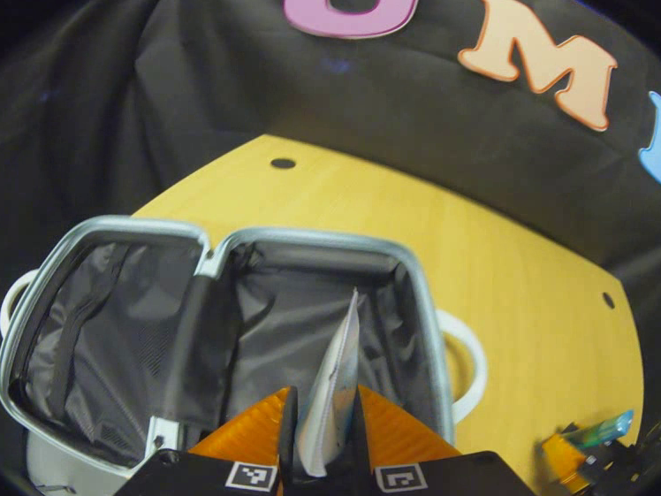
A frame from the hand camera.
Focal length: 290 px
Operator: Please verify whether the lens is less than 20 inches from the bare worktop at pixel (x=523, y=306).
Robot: yes
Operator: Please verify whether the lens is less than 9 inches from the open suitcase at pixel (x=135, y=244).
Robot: no
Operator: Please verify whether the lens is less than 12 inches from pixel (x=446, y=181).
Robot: no
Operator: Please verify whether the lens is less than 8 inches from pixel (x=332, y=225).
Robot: no
